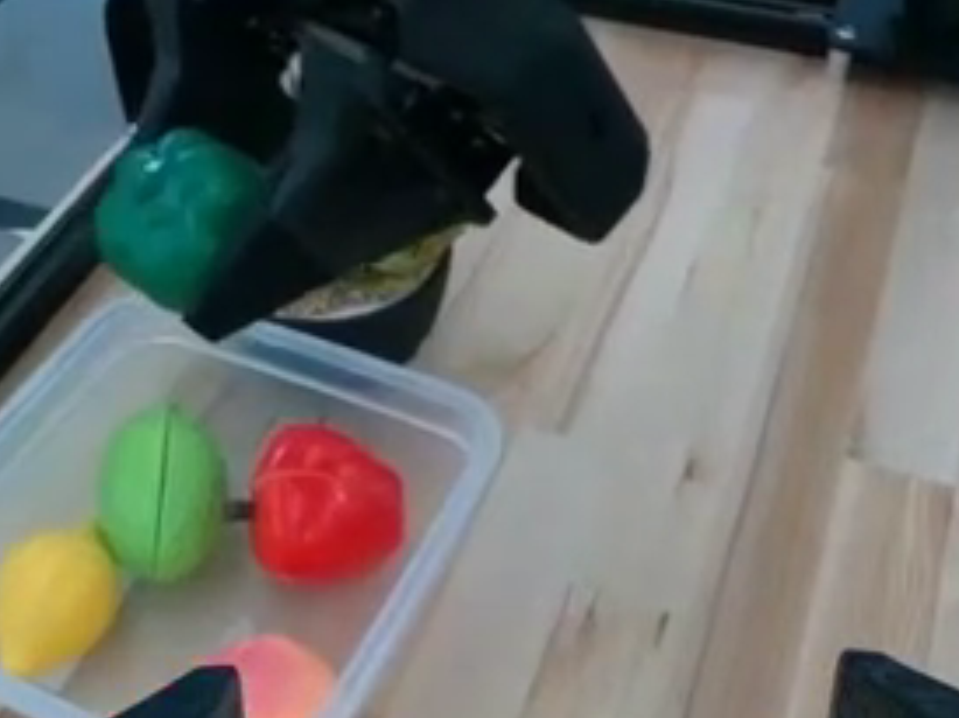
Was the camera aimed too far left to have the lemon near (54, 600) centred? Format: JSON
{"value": "no"}
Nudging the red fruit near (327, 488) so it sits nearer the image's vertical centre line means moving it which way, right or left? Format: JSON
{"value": "right"}
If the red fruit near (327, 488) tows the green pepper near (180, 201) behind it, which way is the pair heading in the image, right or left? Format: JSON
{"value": "right"}
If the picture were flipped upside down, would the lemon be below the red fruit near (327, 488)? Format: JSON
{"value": "no"}
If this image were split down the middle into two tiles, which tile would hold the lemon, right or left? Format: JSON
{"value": "left"}
